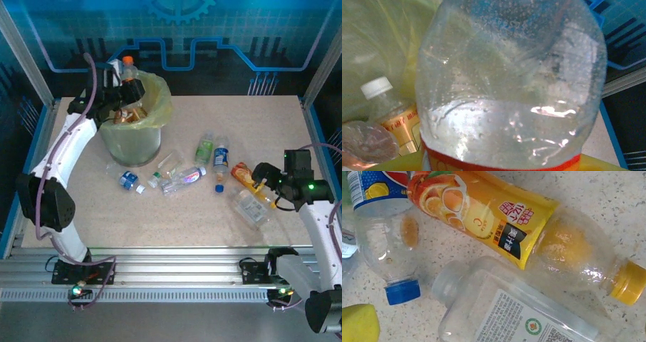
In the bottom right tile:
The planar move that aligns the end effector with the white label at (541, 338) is 2.3 cm right and 9.5 cm down.
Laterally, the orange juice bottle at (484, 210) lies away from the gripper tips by 1.9 cm left.
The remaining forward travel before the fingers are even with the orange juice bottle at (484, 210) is 12.3 cm.
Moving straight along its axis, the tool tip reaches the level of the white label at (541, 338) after 6.9 cm.
